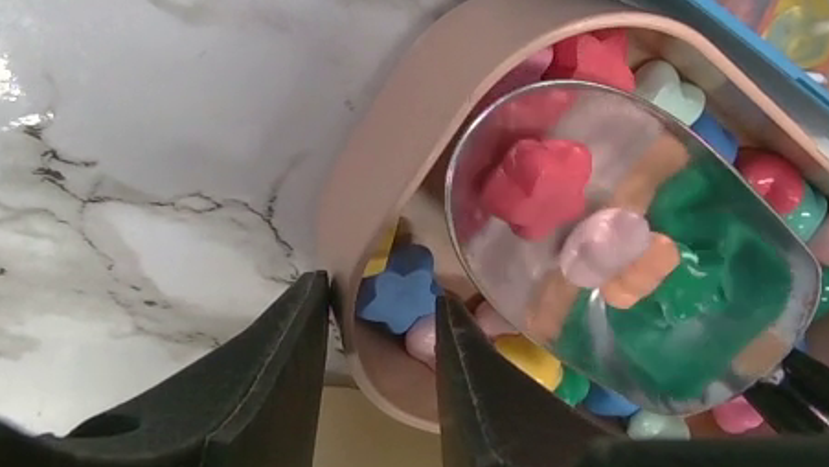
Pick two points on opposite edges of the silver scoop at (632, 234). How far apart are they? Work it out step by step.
Actual size ≈ 5.9 cm
Edges: (538, 342), (708, 149)
Size in pixels = √((708 - 538)² + (342 - 149)²) = 257 px
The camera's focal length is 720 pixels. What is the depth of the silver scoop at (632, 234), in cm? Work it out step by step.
Depth = focal length × actual size / size in pixels = 720 × 5.9 / 257 = 16.5 cm
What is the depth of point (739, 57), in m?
0.158
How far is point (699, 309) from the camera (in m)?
0.178
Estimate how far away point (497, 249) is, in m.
0.159
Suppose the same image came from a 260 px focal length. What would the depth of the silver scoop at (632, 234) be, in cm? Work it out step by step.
Depth = focal length × actual size / size in pixels = 260 × 5.9 / 257 = 6.0 cm
